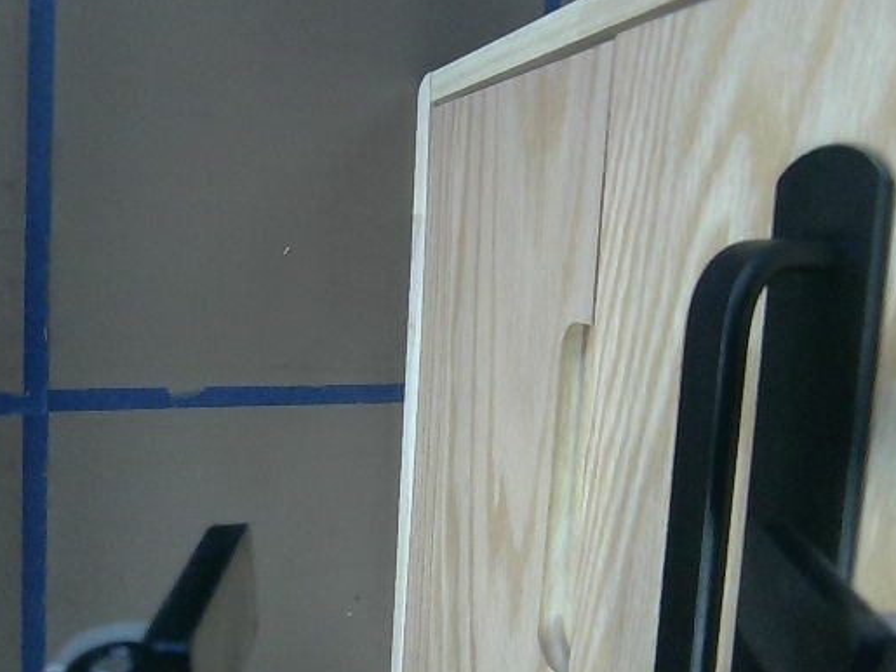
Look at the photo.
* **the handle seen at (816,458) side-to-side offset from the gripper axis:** right 6.7 cm
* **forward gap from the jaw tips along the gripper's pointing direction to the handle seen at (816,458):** 1.5 cm
